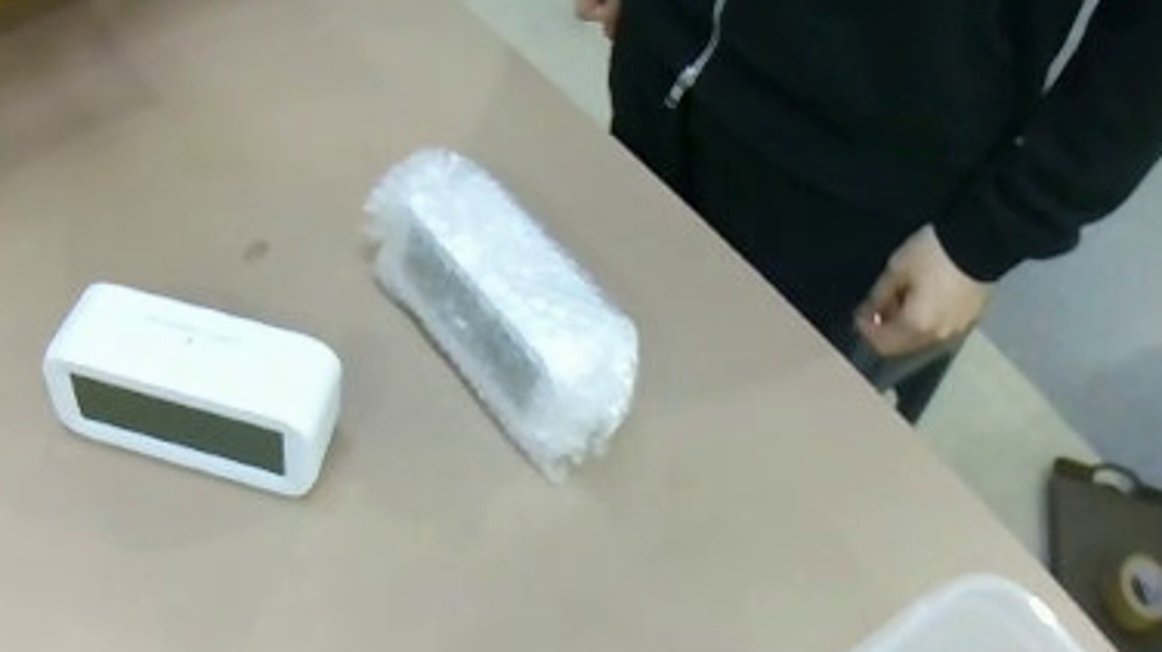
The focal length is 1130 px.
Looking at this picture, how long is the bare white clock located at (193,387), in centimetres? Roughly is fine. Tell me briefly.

The actual length of the bare white clock located at (193,387) is close to 14 centimetres.

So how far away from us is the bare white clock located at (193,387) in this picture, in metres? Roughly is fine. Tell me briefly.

Looking through the camera, the bare white clock located at (193,387) is about 0.49 metres away.

